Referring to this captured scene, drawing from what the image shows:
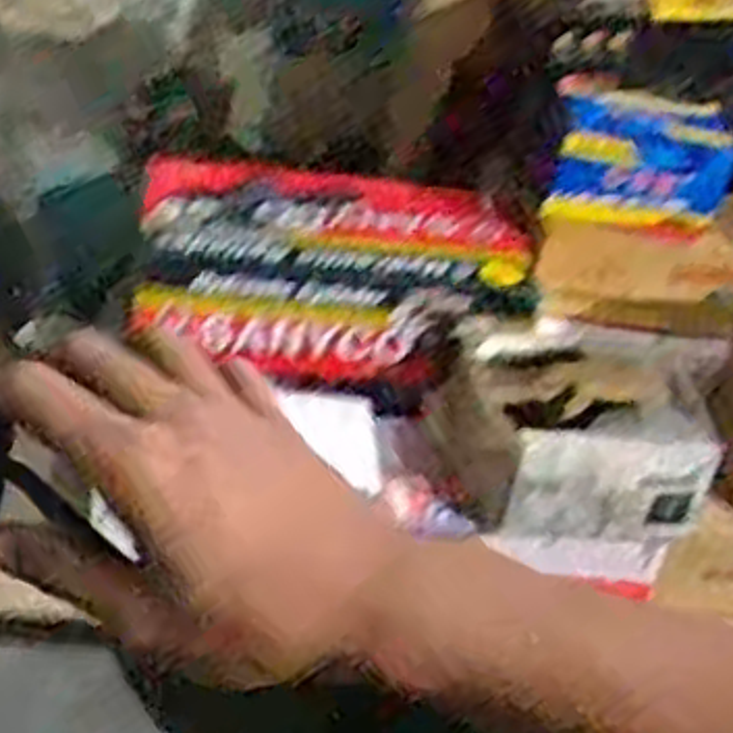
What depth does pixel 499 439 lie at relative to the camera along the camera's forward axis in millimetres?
828

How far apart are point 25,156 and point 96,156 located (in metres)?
0.065

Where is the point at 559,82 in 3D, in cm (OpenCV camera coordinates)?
(12.8, -19.2, 89.4)

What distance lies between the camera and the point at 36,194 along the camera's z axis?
3.892 feet

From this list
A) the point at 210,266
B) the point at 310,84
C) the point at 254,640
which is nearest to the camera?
the point at 254,640

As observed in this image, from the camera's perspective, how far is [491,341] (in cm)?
84.1

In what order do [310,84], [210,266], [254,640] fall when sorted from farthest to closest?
1. [310,84]
2. [210,266]
3. [254,640]

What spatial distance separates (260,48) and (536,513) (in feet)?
1.676

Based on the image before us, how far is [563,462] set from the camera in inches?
30.10

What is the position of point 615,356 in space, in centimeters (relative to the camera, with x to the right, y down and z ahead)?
(15.6, -0.7, 84.2)

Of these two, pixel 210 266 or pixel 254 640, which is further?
pixel 210 266

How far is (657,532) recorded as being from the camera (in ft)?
2.642

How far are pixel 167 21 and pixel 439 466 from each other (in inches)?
19.38

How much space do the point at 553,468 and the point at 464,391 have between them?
0.311 feet

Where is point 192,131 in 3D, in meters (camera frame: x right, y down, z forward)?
(-0.157, -0.211, 1.154)

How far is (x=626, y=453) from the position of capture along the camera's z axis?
0.773 metres

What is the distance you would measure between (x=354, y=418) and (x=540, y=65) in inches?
11.09

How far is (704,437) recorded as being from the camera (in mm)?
833

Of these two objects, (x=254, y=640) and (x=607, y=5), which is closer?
(x=254, y=640)

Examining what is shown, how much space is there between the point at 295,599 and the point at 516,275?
520 mm

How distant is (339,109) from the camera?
1.101 meters

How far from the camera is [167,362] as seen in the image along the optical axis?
424 millimetres

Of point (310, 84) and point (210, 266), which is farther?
point (310, 84)
